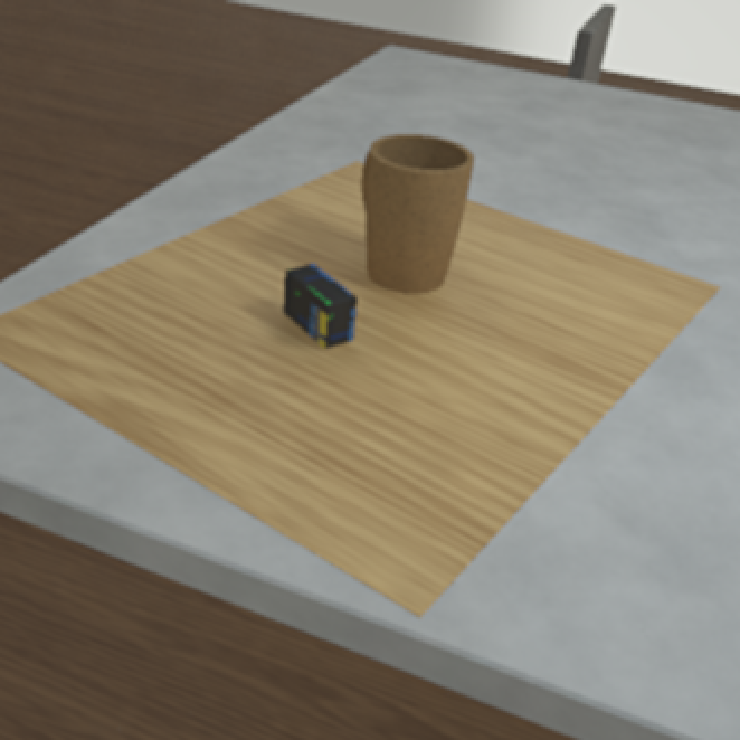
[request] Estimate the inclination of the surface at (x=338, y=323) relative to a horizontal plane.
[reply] 90 degrees.
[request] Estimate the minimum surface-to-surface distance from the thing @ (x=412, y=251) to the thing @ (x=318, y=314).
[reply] 2.3 inches.
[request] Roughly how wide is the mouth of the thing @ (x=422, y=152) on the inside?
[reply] 2.6 inches.
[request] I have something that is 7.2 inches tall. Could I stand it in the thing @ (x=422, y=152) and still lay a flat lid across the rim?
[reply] No.
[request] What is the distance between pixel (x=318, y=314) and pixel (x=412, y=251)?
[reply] 3.9 inches.
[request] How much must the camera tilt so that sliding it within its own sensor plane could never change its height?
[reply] 56 degrees.
